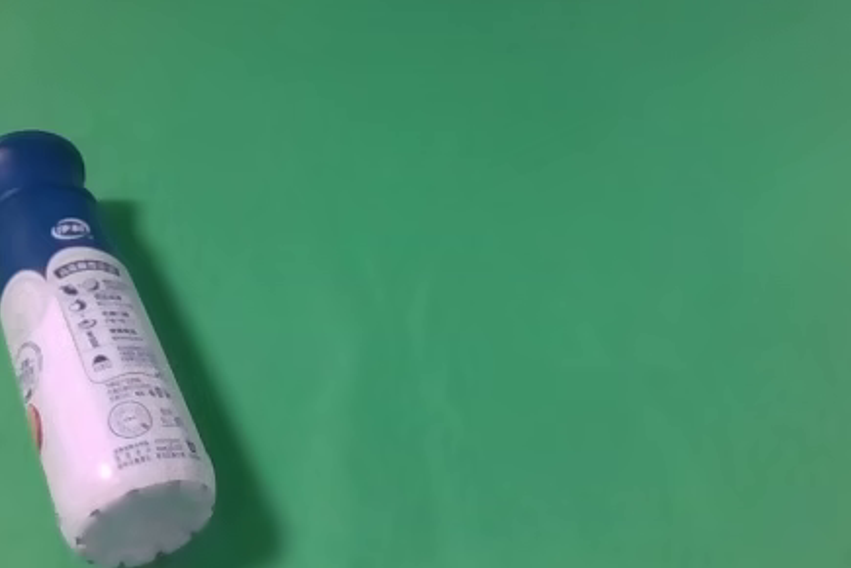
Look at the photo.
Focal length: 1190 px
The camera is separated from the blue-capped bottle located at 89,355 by 39.5 cm.
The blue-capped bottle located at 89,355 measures 4.8 cm across.
